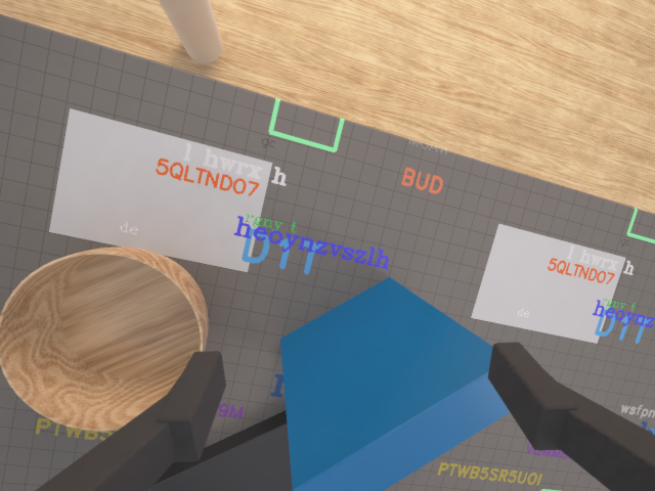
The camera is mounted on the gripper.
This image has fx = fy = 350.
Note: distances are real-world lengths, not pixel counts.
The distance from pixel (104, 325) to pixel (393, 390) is 25 centimetres.
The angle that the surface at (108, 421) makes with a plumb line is 1°.
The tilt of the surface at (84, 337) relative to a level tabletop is 0°.
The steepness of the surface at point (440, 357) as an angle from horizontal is 90°.
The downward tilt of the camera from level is 78°.
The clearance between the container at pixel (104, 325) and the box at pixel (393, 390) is 6 centimetres.
